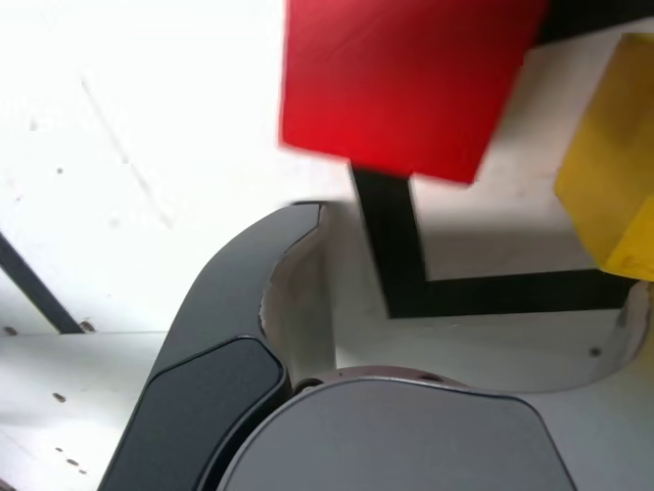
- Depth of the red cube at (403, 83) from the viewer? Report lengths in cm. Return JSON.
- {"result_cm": 7.9}
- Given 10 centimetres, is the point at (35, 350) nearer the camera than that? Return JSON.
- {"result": false}
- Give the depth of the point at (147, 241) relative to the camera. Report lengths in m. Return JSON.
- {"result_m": 0.165}
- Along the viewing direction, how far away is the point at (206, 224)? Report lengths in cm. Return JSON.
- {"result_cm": 15.2}
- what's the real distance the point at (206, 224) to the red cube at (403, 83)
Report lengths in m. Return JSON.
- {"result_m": 0.098}
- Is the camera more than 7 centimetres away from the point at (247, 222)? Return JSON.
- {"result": true}
